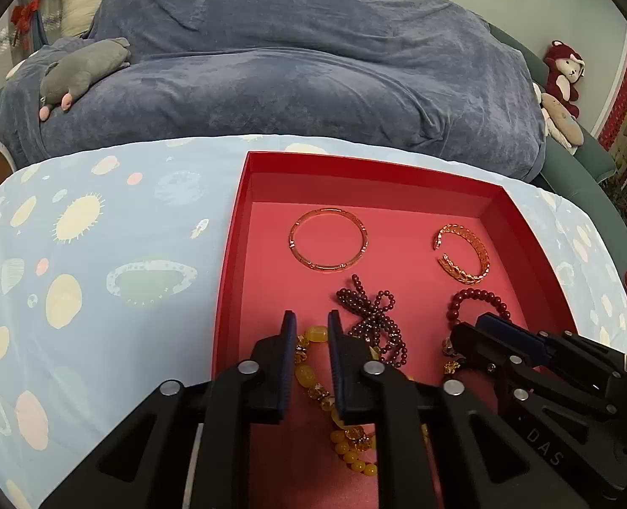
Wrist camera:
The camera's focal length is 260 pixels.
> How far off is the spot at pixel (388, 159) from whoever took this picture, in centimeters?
about 28.3 centimeters
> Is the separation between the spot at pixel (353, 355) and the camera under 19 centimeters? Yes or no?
yes
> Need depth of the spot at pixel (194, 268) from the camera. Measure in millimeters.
about 166 millimeters
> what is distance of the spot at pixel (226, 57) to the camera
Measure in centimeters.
about 65.8 centimeters
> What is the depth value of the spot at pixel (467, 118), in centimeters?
about 65.9 centimeters
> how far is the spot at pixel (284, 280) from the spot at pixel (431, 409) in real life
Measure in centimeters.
about 12.3 centimeters
